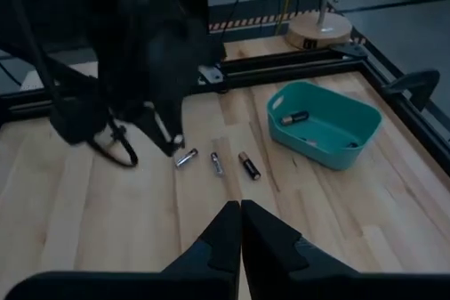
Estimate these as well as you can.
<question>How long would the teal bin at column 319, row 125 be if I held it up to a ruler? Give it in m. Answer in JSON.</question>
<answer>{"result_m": 0.163}</answer>
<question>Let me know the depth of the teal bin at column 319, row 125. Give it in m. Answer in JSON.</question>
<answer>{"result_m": 0.488}</answer>
